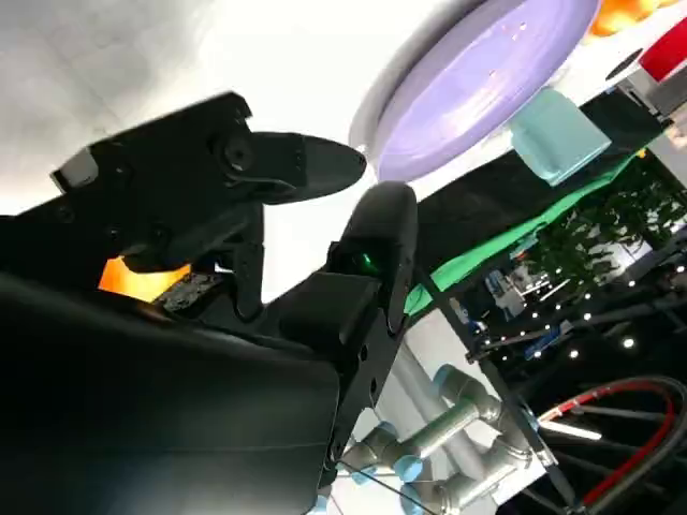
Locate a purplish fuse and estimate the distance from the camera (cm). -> I don't see the purplish fuse anywhere in the frame.
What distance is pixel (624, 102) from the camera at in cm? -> 103.4 cm
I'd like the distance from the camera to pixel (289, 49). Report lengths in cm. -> 19.3 cm
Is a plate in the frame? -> Yep
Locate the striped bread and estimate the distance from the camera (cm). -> I'd need a view that shows the striped bread, and this one doesn't.
